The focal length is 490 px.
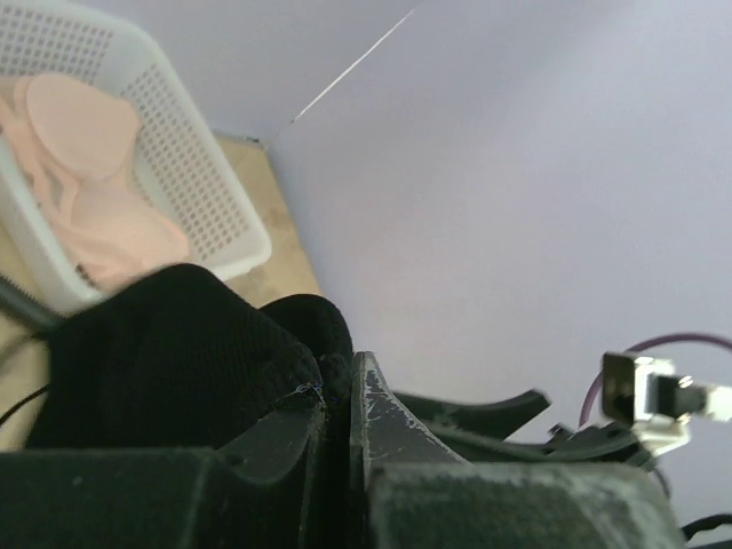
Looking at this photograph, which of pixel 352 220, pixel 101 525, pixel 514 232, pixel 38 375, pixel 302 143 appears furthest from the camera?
pixel 302 143

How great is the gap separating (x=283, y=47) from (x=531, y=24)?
0.360m

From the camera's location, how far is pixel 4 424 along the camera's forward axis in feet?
1.323

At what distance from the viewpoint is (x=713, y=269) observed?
1.829 feet

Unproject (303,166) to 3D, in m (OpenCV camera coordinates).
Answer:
(-0.113, -0.196, 0.898)

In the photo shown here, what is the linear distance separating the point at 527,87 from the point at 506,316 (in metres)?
0.320

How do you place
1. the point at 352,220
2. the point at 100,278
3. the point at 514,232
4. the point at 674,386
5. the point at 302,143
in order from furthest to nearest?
the point at 302,143 → the point at 352,220 → the point at 514,232 → the point at 100,278 → the point at 674,386

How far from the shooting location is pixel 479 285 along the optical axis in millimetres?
715

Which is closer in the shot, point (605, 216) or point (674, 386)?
point (674, 386)

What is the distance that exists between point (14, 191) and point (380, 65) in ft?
1.928

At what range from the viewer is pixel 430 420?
31.5 centimetres

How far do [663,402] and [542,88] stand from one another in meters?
0.525

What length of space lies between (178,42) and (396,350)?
21.24 inches

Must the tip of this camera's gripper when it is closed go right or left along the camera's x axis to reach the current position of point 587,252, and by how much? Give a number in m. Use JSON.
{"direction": "right", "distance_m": 0.294}

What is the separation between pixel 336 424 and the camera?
0.330 ft

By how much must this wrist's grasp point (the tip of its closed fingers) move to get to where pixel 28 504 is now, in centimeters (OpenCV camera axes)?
(-1.8, -1.1, -11.5)

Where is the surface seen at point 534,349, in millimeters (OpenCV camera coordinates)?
(232, 103, 671)

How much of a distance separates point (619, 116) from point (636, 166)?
0.069 m

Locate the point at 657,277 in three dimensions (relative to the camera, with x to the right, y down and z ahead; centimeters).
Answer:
(35.6, 0.3, 59.0)

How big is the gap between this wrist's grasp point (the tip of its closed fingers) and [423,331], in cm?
62.4

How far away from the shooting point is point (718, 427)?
55.3 cm

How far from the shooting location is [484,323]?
0.710 m

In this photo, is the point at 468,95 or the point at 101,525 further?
the point at 468,95

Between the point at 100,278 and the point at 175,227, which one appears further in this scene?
the point at 175,227

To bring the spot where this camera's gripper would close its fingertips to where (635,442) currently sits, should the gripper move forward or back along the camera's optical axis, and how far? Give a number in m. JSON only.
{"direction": "forward", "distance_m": 0.067}

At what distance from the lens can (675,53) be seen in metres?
0.579

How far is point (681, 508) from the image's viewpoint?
22.58 inches
